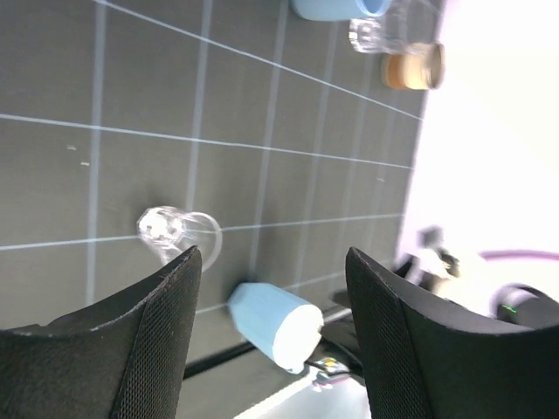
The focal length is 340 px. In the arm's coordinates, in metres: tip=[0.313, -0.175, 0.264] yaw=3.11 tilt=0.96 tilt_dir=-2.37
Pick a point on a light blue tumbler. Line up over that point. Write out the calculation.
Light blue tumbler: pixel (276, 320)
Spot straight below the gripper: (88, 185)
Gap right in the image: about 0.151 m
Gap up in the image: about -0.165 m
Image right, in the arm's axes = (cos(yaw), sin(yaw)) = (cos(3.11), sin(3.11)) = (-1.000, 0.032)
Image up, in the arm's axes = (-sin(yaw), cos(yaw)) = (-0.032, -1.000)
Move = gap right * image right + gap up * image up = 0.151 * (-1.000, 0.032) + (-0.165) * (-0.032, -1.000) = (-0.146, 0.170) m
Target = tip + move = (0.313, -0.175) + (-0.146, 0.170) = (0.167, -0.005) m
Distance to move = sqrt((-0.146)^2 + 0.170^2) = 0.224 m
Lined up before the move (within 0.02 m)? 0.224 >= 0.02, so no
